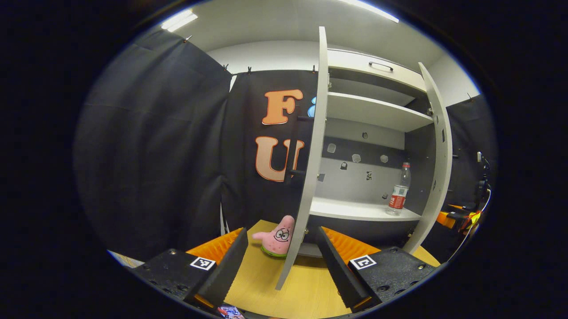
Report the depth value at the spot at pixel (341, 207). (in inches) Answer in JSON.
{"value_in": 19.1}
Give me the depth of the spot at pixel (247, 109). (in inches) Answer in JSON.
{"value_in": 35.7}
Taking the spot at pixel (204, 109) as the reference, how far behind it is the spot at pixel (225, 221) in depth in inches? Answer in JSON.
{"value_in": 7.6}
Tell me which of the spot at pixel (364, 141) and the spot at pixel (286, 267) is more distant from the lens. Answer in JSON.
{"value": "spot at pixel (364, 141)"}
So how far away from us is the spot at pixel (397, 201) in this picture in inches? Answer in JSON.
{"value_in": 14.6}
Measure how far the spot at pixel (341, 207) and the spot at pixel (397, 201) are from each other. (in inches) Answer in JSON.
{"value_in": 8.7}
